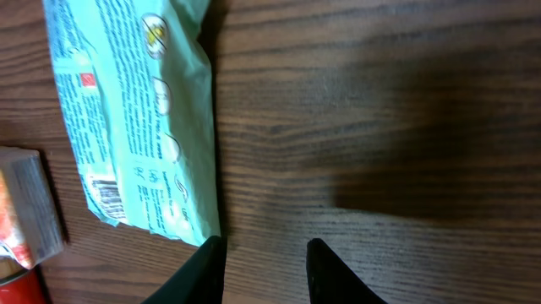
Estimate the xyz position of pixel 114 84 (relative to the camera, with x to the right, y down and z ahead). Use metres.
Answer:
(-0.059, -0.026, 0.105)

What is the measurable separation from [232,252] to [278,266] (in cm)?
2.5

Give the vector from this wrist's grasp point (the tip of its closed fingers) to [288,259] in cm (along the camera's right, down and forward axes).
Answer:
(1.0, 1.5, 3.1)

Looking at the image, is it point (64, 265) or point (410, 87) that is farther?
point (64, 265)

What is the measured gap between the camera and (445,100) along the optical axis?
86mm

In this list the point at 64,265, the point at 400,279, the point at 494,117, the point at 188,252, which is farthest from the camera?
the point at 64,265

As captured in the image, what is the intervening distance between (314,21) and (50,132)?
173 mm

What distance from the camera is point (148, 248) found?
0.164 meters

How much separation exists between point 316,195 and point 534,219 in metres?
0.069

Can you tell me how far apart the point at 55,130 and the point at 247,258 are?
0.464 ft

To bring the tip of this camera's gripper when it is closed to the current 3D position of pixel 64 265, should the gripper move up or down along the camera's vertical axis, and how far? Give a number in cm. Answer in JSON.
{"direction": "down", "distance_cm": 5.4}

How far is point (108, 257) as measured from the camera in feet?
0.604

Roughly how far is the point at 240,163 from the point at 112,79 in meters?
0.060

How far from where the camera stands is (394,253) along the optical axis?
0.348ft

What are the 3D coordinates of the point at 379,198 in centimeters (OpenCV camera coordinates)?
(4.2, 1.8, 10.2)

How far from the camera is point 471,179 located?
0.089 m

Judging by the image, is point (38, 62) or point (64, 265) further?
point (64, 265)

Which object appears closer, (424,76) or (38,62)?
(424,76)

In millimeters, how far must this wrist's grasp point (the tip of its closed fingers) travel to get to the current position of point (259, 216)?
32

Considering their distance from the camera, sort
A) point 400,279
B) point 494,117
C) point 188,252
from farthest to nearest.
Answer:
point 188,252, point 400,279, point 494,117

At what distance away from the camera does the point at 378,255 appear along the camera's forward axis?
4.28 inches

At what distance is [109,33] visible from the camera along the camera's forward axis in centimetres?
9.6

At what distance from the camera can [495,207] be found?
89 millimetres

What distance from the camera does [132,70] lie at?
0.099 m

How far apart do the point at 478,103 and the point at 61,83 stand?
15.4 cm

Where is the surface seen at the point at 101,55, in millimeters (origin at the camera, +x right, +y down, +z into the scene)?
(-62, -36, 101)

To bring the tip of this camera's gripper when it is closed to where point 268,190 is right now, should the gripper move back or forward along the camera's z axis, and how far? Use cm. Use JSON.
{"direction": "forward", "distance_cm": 2.5}
